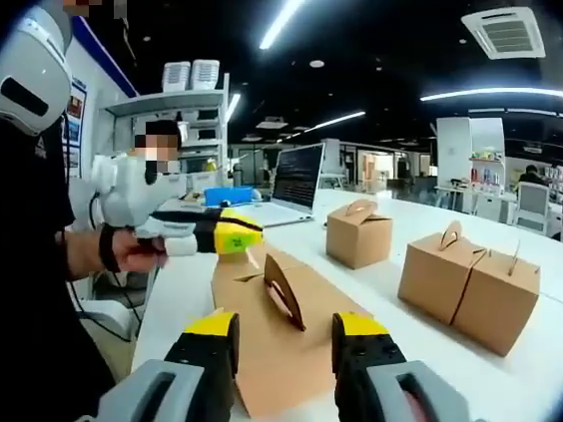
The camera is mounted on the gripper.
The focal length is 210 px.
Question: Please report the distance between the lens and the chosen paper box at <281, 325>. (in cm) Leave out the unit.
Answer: 11.7

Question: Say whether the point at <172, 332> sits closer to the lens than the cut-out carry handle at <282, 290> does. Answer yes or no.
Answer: no

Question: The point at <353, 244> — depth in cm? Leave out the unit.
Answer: 34.8

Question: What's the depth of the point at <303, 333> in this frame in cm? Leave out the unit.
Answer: 11.0

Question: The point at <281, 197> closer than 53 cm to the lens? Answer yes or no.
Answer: no

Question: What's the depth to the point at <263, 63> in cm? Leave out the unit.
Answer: 283.0

